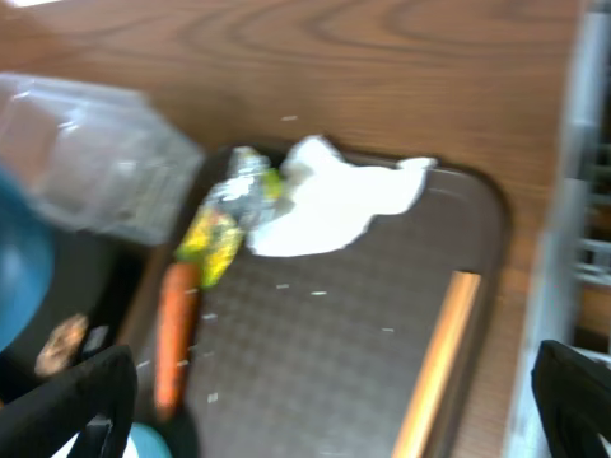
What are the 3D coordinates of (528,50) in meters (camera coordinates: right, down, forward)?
(0.180, -0.144, 0.317)

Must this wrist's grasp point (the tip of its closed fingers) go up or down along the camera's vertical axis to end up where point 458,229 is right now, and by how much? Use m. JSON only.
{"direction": "up", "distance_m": 0.034}

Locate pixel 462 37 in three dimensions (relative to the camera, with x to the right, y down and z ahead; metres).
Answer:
(0.138, -0.168, 0.349)

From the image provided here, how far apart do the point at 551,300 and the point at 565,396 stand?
0.116 meters

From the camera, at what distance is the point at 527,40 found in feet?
1.051

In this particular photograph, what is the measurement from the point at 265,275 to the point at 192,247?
0.086 meters

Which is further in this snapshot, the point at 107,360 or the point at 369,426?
the point at 369,426

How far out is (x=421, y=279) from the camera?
29.9 cm

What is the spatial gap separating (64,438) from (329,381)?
261 mm

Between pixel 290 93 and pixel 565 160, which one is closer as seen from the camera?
pixel 565 160

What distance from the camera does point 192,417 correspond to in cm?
35.6

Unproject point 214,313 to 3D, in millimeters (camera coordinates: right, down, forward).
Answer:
(-81, 76, 379)

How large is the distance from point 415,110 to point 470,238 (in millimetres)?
127

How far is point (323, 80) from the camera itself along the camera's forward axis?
1.343 feet

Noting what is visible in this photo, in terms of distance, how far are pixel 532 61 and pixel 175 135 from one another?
32.3 cm

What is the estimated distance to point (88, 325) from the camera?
0.405 metres

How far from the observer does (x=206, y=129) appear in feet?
1.532

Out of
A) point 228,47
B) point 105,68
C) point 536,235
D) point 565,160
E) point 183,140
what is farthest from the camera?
point 105,68

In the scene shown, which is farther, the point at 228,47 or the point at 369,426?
the point at 228,47

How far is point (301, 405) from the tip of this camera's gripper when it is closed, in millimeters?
241

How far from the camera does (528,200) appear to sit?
0.925 ft

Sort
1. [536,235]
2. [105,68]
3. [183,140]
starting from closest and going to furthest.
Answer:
[536,235] < [183,140] < [105,68]

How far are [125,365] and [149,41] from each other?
602 mm

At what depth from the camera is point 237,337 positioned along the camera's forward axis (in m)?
0.359

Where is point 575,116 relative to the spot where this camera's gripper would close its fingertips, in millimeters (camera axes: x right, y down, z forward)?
(126, -90, 97)

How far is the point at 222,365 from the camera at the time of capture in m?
0.358

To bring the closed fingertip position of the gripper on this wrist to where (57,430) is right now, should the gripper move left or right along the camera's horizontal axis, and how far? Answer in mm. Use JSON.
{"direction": "left", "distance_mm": 45}
